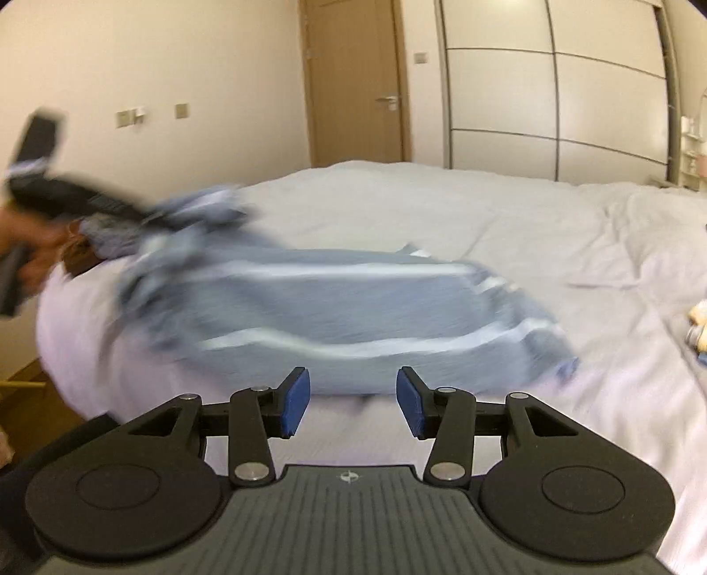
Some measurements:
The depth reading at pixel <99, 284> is 0.45 m.
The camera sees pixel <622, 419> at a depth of 0.17 m.
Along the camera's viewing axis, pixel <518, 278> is 0.40 m out.
